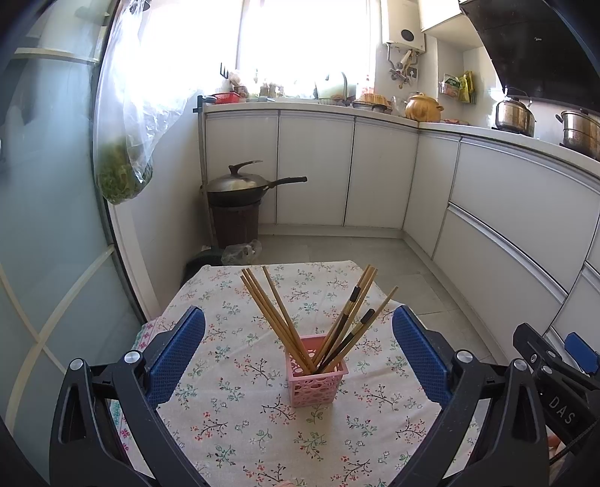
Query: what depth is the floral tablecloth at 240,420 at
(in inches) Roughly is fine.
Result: 11
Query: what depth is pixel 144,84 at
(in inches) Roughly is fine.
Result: 9
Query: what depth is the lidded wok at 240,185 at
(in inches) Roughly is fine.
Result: 38
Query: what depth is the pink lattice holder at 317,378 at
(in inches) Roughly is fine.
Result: 10
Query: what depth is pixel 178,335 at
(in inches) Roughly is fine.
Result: 3
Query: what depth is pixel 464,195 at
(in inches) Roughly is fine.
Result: 32
